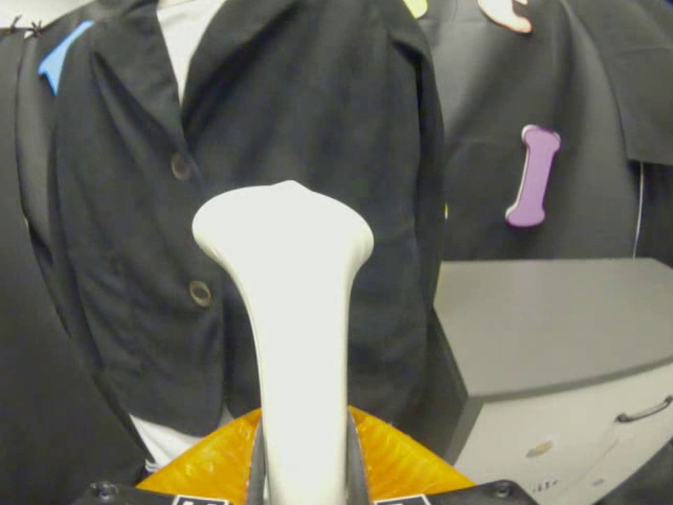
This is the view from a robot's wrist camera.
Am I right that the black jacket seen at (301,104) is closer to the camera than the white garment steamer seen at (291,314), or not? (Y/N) N
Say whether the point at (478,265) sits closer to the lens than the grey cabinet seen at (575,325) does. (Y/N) N
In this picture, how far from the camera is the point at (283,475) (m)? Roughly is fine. about 0.09 m
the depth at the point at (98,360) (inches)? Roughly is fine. about 12 in
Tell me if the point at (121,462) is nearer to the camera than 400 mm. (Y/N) N
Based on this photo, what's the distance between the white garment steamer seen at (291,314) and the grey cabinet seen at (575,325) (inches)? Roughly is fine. about 13 in
